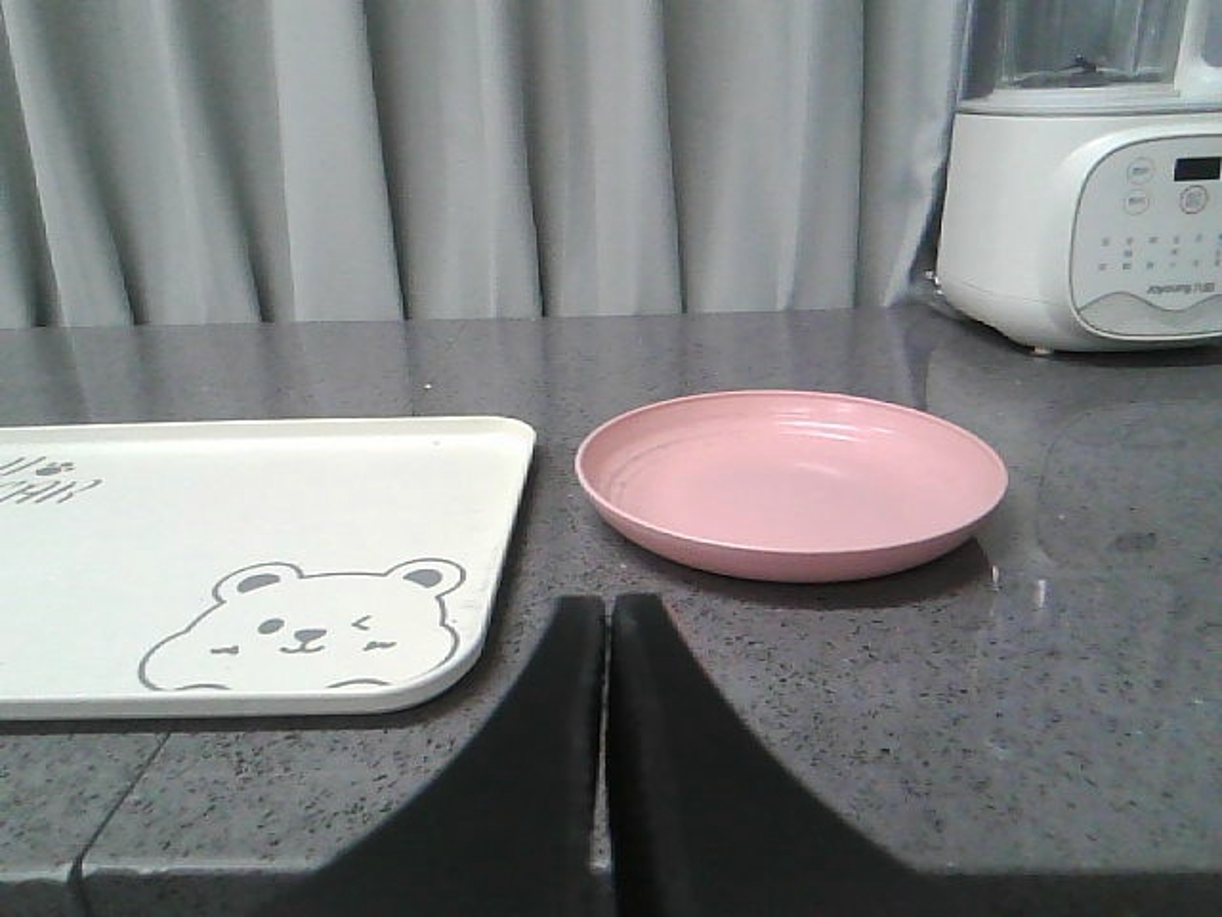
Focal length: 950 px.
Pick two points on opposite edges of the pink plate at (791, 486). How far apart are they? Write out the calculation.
True span ≈ 18.8 cm
Edge pixels: (580, 478), (1002, 495)
Span in the image = √((1002 - 580)² + (495 - 478)²) = 422 px
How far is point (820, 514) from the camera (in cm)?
44.2
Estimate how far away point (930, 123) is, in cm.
80.2
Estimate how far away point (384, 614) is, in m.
0.377
